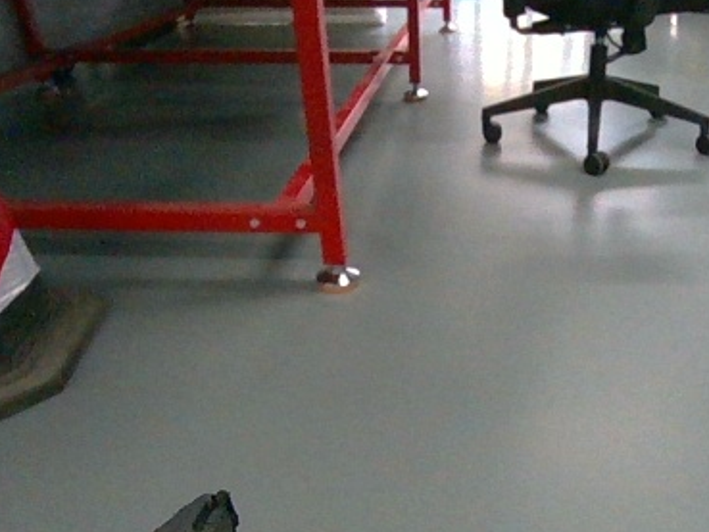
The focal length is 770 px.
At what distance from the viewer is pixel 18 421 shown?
113.3 centimetres

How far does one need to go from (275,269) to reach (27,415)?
0.527 metres

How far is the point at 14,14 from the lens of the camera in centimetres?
273.6

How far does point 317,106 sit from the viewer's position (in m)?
1.289

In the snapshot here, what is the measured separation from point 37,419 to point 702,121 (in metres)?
1.729

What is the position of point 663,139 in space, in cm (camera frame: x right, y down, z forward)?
(88.7, -36.9, 214.6)

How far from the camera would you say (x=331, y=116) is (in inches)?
51.30

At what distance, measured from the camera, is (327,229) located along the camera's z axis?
4.552 feet

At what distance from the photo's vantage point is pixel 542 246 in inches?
60.55

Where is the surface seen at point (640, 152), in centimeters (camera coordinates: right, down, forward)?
(78.1, -31.3, 204.8)

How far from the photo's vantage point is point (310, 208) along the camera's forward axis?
1390 millimetres

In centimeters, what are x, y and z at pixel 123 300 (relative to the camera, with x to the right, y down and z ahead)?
(-40.7, 6.6, 144.8)

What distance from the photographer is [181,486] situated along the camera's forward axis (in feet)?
3.195

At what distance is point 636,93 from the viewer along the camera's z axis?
2.067 m

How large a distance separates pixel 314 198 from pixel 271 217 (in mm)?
147

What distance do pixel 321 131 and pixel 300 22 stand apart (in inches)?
6.69
